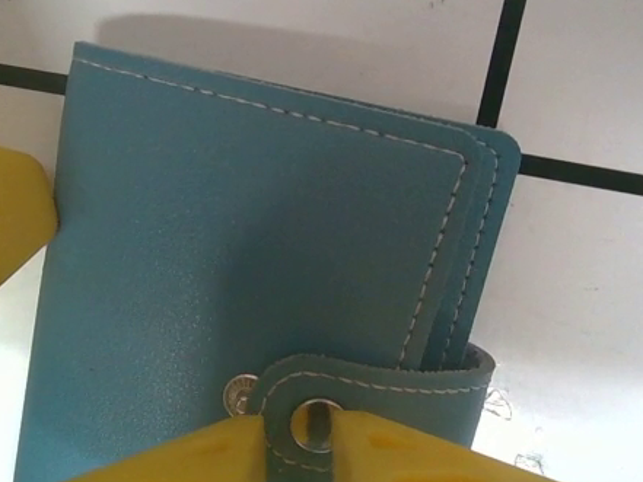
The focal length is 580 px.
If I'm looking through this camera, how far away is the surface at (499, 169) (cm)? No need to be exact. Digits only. 10
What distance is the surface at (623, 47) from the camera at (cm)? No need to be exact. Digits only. 11
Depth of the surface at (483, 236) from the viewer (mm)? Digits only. 105
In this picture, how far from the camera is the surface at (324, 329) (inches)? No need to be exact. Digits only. 4
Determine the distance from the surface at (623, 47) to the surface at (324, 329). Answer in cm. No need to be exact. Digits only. 7
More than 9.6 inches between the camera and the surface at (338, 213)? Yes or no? No
